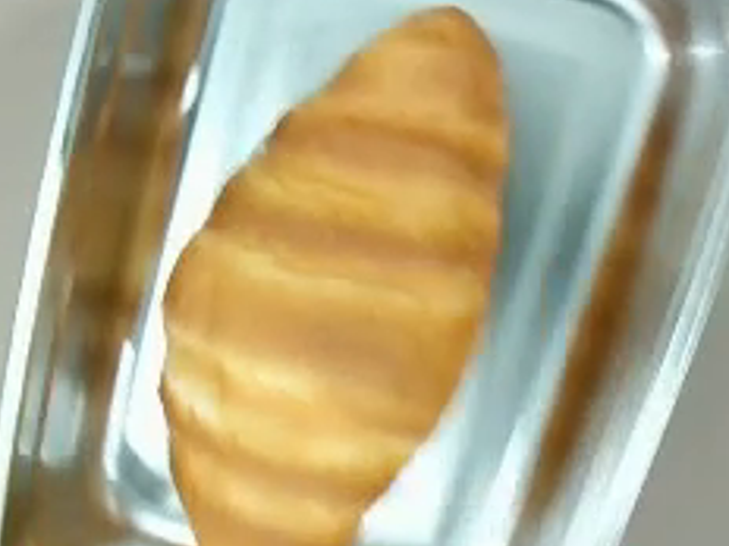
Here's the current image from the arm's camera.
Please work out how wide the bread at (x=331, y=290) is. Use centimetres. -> 6.2
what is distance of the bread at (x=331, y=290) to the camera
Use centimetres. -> 23.0
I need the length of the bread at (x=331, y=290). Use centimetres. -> 12.9
